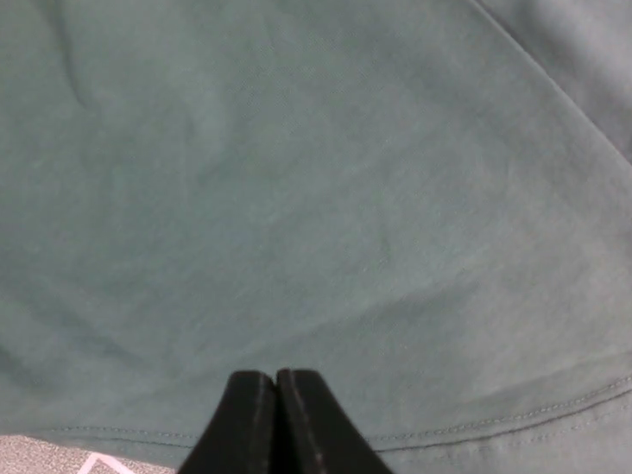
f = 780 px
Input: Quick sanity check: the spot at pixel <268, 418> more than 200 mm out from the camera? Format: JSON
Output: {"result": false}
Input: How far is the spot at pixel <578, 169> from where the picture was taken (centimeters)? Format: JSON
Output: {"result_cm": 24.2}
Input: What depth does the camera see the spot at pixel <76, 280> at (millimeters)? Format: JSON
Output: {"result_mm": 235}
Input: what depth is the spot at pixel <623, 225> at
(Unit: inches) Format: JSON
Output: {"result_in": 9.5}
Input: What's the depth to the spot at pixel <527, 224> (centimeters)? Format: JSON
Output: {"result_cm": 24.1}
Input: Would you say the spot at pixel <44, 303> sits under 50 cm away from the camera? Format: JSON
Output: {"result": true}
